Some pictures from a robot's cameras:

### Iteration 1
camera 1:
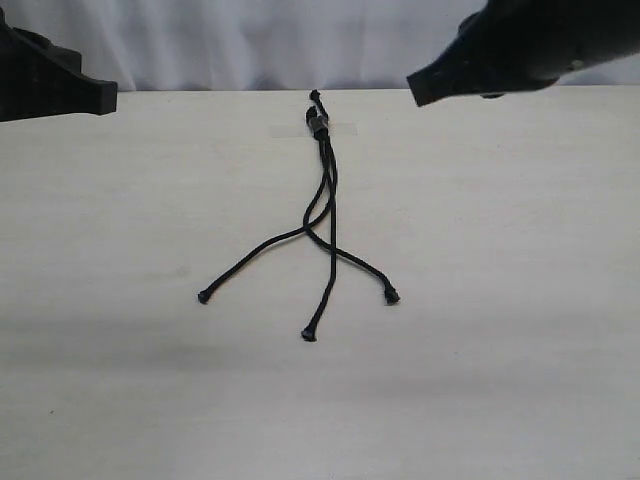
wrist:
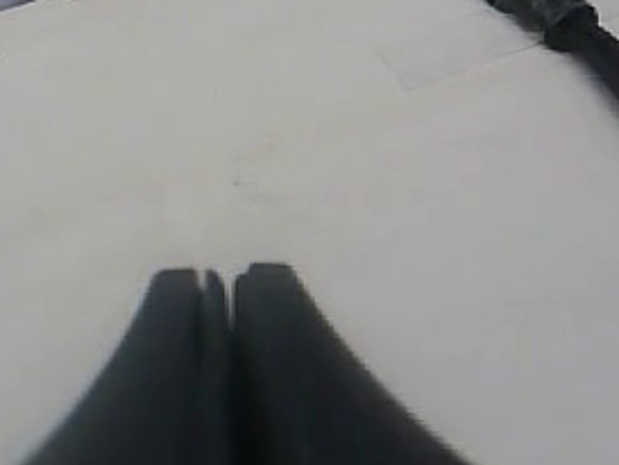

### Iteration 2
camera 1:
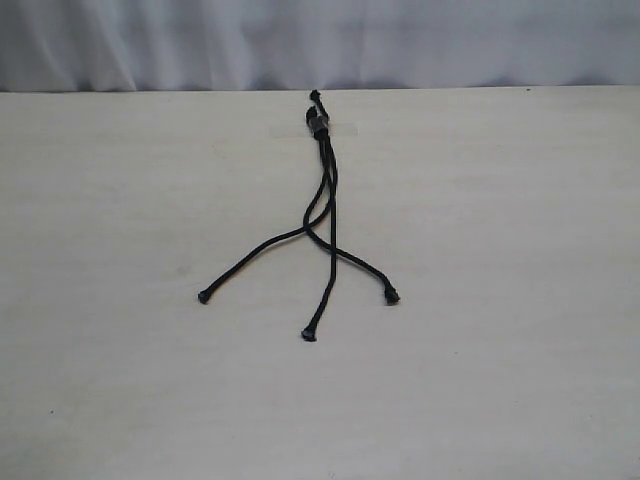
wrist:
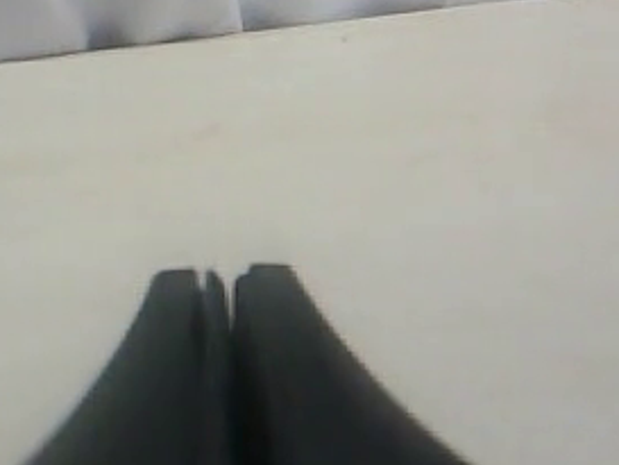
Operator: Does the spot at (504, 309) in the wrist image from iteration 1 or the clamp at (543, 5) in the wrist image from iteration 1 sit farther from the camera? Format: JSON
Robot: {"answer": "clamp at (543, 5) in the wrist image from iteration 1"}
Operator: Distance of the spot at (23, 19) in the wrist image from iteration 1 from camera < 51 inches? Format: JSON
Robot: {"answer": true}
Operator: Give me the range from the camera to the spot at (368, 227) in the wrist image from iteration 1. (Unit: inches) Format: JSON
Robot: {"answer_in": 18.3}
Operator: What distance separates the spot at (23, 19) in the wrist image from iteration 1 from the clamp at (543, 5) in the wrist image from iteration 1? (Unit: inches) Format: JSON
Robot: {"answer_in": 10.0}
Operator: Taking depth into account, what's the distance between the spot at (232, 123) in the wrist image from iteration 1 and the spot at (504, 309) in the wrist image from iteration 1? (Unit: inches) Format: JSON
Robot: {"answer_in": 5.8}
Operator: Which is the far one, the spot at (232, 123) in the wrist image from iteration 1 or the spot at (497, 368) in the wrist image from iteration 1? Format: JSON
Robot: {"answer": "spot at (232, 123) in the wrist image from iteration 1"}
